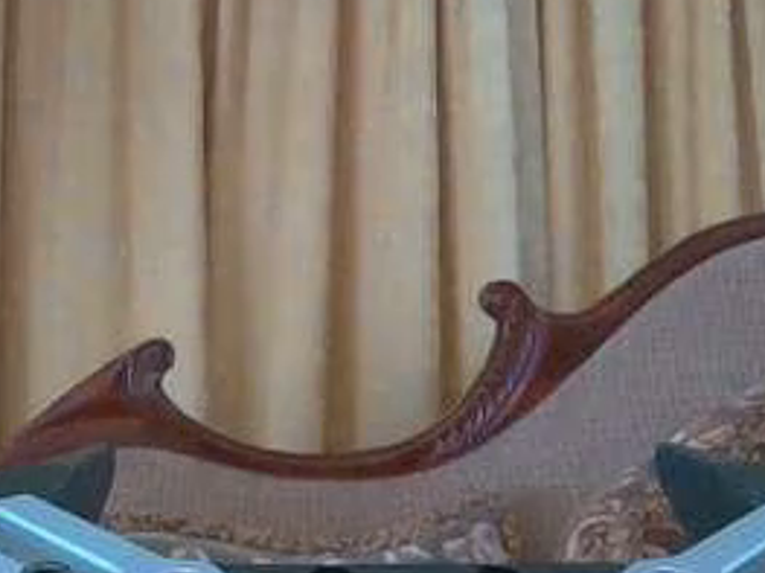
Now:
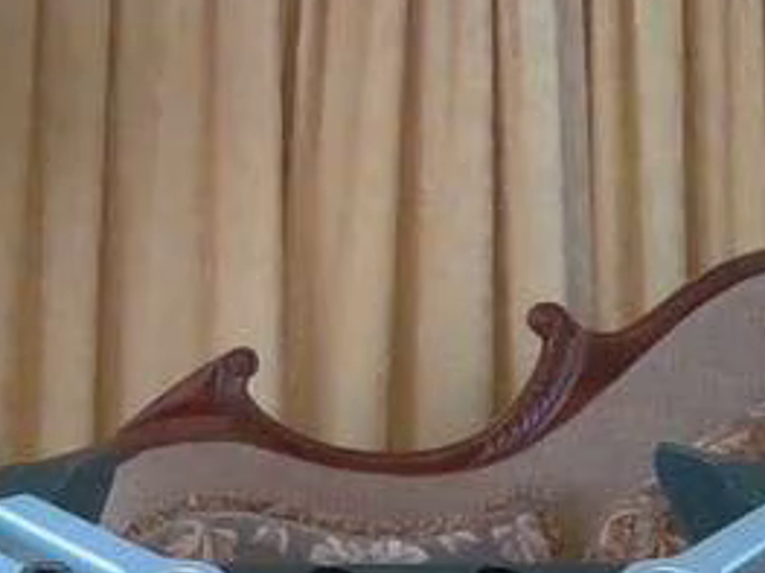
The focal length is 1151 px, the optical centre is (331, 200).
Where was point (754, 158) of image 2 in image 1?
[719, 120]
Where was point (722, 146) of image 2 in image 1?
[685, 108]
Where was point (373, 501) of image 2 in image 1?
[308, 513]
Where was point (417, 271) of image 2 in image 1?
[355, 249]
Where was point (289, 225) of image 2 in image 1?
[212, 199]
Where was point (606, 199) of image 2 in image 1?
[560, 166]
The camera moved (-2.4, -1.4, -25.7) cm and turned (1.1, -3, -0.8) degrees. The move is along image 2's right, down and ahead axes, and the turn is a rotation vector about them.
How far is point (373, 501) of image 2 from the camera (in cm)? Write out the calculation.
Same point in image 1: (308, 513)
Lens distortion: small
Without the rotation = (308, 513) rotated by (-1.1, 3, 0.8) degrees = (364, 537)
Parallax in y = 537 - 501 = 36 px
Pixels from centre = 537 - 200 = 337 px
Depth = (focal length * move down - pixels from centre * move ahead) / parallax = (1151 * (-1.4) - 337 * (-25.7)) / 36 = (-1611.4 - (-8660.9)) / 36 = 7049.5 / 36 = 195.8 cm
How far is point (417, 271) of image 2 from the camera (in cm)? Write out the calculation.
Same point in image 1: (355, 249)
Lens distortion: small
Without the rotation = (355, 249) rotated by (-1.1, 3, 0.8) degrees = (415, 272)
Parallax in x = 415 - 417 = -2 px, too small to triangulate
Estimated depth ~ 261.7 cm
